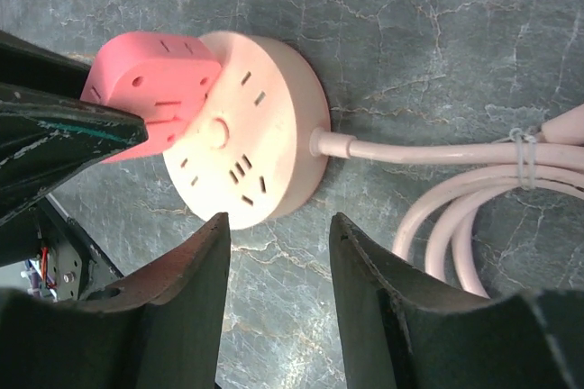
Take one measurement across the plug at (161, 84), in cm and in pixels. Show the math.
Actual size ≈ 5.3 cm
Endpoints: (108, 106), (218, 62)
Size in the image = √((218 − 108)² + (106 − 62)²) = 118 px
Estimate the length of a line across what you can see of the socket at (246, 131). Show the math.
Actual size ≈ 7.1 cm
Endpoints: (197, 116), (326, 157)
Size in the image = √((326 − 197)² + (157 − 116)²) = 135 px
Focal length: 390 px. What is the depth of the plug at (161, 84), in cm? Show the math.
Distance = focal length × actual size ÷ size in the image = 390 × 5.3 ÷ 118 = 17.5 cm
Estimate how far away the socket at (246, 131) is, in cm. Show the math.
Distance = focal length × actual size ÷ size in the image = 390 × 7.1 ÷ 135 = 20.5 cm
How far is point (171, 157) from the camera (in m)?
0.22
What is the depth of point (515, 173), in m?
0.13
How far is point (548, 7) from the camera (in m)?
0.13
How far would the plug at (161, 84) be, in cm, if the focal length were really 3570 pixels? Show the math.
Distance = focal length × actual size ÷ size in the image = 3570 × 5.3 ÷ 118 = 160.3 cm
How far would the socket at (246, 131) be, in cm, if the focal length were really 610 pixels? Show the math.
Distance = focal length × actual size ÷ size in the image = 610 × 7.1 ÷ 135 = 32.1 cm
